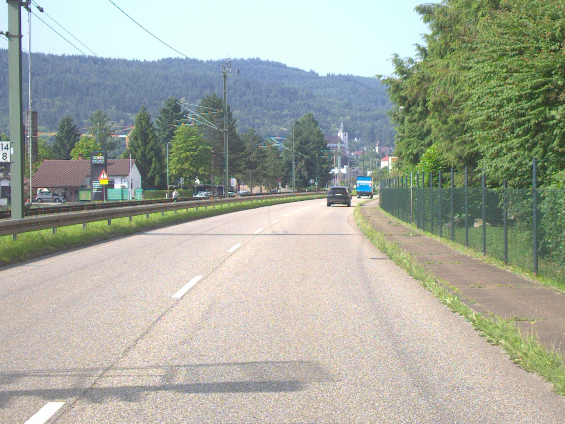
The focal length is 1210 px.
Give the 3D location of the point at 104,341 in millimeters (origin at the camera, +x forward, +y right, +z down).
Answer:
(11793, -1730, 1255)

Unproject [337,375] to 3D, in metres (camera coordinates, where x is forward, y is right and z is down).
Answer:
(9.81, 0.45, 1.32)

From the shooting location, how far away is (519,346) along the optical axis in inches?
433

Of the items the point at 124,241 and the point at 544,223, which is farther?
the point at 124,241

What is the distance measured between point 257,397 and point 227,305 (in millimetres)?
6530

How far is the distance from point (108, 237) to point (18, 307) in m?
17.6

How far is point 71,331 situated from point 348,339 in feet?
9.39

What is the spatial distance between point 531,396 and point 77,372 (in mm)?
3659

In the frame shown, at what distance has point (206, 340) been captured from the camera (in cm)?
1200

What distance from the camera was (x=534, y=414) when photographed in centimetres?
815

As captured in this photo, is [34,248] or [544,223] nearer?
[544,223]

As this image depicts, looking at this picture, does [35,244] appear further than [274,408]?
Yes

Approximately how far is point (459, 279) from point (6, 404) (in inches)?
451

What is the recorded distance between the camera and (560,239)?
19.4 m

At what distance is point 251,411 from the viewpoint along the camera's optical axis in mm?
8226

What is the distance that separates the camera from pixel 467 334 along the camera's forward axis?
41.3 ft

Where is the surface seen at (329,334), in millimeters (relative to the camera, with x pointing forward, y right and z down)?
(12532, 492, 1257)

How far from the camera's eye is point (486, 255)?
24.4m

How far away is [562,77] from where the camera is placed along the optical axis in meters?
19.9

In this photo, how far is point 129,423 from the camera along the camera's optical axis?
25.6 ft

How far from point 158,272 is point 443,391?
12.4 metres

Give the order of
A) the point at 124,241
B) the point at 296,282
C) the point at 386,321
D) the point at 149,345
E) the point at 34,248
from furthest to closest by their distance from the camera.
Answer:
the point at 124,241 > the point at 34,248 > the point at 296,282 > the point at 386,321 > the point at 149,345

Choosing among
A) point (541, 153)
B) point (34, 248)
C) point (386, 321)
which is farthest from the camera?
point (34, 248)
